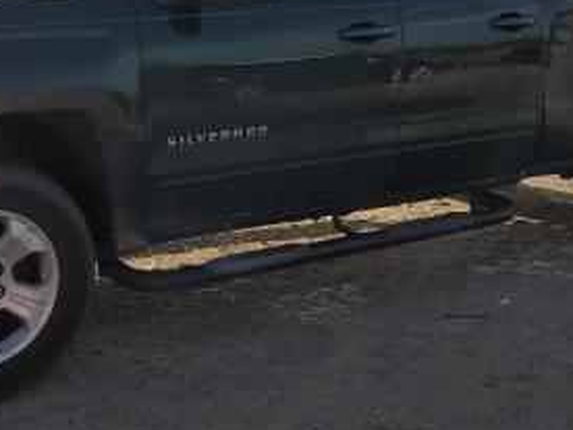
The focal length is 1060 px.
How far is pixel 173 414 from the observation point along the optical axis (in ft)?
12.5

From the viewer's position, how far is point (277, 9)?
419cm

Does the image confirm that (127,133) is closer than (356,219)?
Yes

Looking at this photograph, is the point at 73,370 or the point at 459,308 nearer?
the point at 73,370

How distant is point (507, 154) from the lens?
514 cm

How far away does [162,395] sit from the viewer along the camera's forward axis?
13.0ft

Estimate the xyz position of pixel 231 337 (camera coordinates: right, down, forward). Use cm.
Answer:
(-24, 52, 456)

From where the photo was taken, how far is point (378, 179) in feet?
15.3

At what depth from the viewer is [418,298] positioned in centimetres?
517

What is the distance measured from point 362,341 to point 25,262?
152cm

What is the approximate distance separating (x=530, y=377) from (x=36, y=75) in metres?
2.24

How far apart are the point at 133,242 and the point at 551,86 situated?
233 cm

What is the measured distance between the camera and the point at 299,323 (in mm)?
4772

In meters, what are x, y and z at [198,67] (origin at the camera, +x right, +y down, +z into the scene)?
(-0.33, -0.56, 3.96)

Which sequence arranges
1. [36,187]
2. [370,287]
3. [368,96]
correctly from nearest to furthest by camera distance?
1. [36,187]
2. [368,96]
3. [370,287]

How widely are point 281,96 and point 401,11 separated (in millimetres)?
757

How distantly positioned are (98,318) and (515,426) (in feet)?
6.04

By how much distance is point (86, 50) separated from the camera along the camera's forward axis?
3.69m

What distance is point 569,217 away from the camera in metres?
6.85

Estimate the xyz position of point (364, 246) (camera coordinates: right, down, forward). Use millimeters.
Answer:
(332, 130, 4645)

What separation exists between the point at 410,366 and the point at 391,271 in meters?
1.26

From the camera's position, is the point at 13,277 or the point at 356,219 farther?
the point at 356,219

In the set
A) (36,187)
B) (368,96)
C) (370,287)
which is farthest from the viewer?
(370,287)
